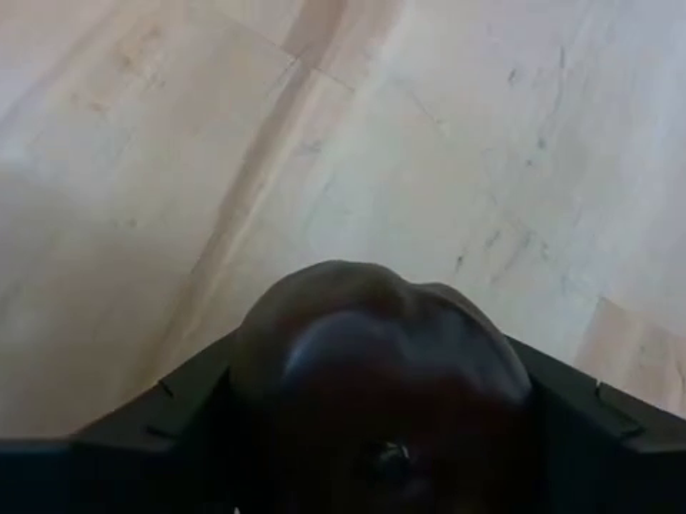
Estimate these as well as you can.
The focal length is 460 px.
The camera sees the dark round fruit at (x=380, y=374) at a depth of 7 centimetres.
The spot at (x=156, y=170) is at a depth of 11 centimetres.
Seen from the camera, the spot at (x=179, y=283) lies at a depth of 11 centimetres.
The range from the camera to the spot at (x=576, y=56) is 14 centimetres.
Looking at the spot at (x=66, y=197) and the spot at (x=383, y=449), what sits nearer the lens is the spot at (x=383, y=449).
